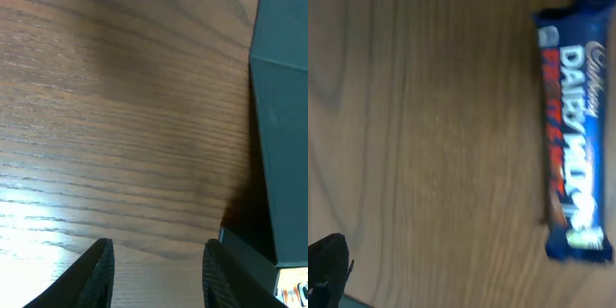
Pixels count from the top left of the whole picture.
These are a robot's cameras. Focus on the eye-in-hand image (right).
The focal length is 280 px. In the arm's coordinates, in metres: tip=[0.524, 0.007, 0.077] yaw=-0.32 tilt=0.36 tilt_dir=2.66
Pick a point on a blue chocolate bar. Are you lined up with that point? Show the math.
Blue chocolate bar: at (576, 137)
Going straight down, the gripper lands at: (529, 161)
Error right in the image ≈ 0.025 m
Error up in the image ≈ 0.024 m
Image right, in the arm's axes = (cos(yaw), sin(yaw)) = (cos(-0.32), sin(-0.32)) = (0.949, -0.315)
Image up, in the arm's axes = (-sin(yaw), cos(yaw)) = (0.315, 0.949)
Move = error right × image right + error up × image up = 0.025 × (0.949, -0.315) + 0.024 × (0.315, 0.949) = (0.031, 0.015) m
New position = tip + move = (0.524, 0.007) + (0.031, 0.015) = (0.555, 0.022) m
Length of the move = √(0.031² + 0.015²) = 0.034 m
Lined up (within 0.02 m)? 0.034 ≥ 0.02, so no
